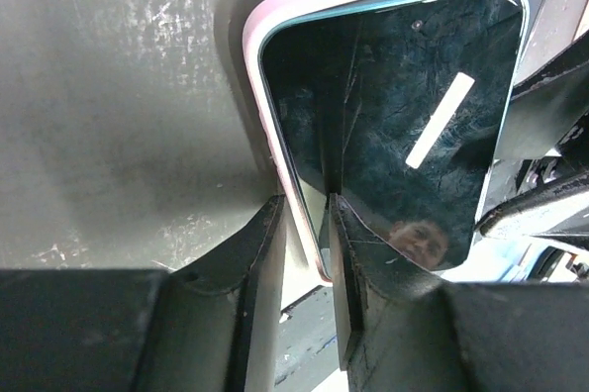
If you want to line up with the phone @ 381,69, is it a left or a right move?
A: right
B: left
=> A: right
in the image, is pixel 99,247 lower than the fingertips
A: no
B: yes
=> B: yes
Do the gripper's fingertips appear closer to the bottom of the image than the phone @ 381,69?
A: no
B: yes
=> B: yes
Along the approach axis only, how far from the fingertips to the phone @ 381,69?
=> 1 centimetre
